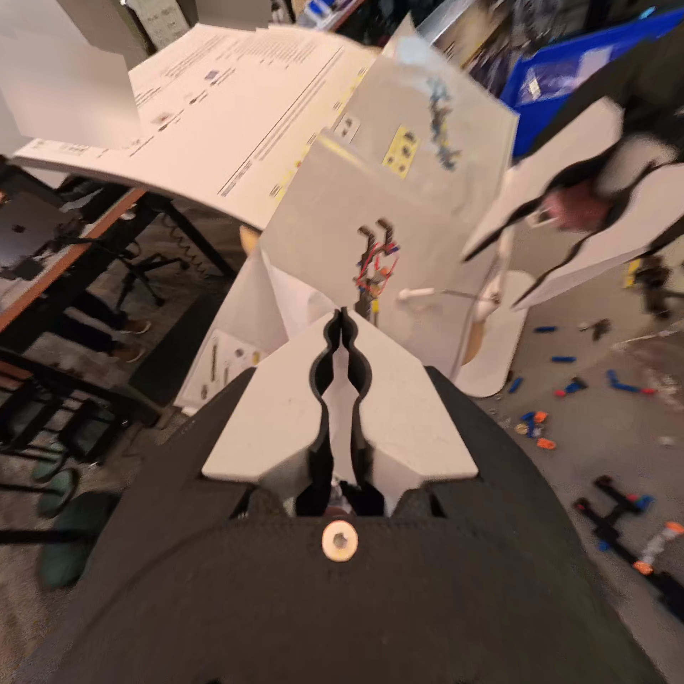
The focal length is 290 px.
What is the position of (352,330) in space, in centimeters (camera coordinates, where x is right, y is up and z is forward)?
(0.4, 0.5, 11.9)

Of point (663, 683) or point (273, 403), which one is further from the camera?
point (273, 403)

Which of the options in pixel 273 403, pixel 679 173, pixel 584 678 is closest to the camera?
pixel 584 678

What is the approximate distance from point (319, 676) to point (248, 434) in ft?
0.15

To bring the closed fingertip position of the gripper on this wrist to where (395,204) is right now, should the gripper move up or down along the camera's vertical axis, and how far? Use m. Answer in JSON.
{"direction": "up", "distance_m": 0.101}

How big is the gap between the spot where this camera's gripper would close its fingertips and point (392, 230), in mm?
124

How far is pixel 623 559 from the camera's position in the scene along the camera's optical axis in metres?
0.27

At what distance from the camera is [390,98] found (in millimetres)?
301

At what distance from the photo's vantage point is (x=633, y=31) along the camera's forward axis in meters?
0.53

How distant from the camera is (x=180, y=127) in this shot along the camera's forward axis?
0.807 feet

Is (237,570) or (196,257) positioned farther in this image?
(196,257)

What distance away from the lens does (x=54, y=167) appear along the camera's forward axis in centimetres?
23.5

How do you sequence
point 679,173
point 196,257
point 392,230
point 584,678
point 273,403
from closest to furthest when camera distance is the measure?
point 584,678, point 273,403, point 679,173, point 392,230, point 196,257

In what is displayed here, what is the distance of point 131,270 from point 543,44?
11.541ft

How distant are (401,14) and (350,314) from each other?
15.821 feet

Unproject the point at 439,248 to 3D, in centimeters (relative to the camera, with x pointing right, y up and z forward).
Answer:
(8.6, 8.2, 25.3)

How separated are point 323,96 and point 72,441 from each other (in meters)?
2.15

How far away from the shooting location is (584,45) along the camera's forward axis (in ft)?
1.88

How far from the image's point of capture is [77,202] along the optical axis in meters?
1.48

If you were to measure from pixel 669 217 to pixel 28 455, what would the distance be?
8.108 feet

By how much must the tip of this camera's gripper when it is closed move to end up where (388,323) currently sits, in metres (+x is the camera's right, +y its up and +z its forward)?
(0.038, -0.001, 0.081)

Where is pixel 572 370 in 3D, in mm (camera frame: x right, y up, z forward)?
(296, -36, 368)

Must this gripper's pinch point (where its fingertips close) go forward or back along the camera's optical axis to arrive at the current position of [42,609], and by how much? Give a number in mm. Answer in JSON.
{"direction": "forward", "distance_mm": 1075}

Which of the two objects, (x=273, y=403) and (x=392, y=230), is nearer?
(x=273, y=403)

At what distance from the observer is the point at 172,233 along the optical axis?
2.79m

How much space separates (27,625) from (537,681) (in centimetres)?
212.3

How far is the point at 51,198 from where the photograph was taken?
1991 millimetres
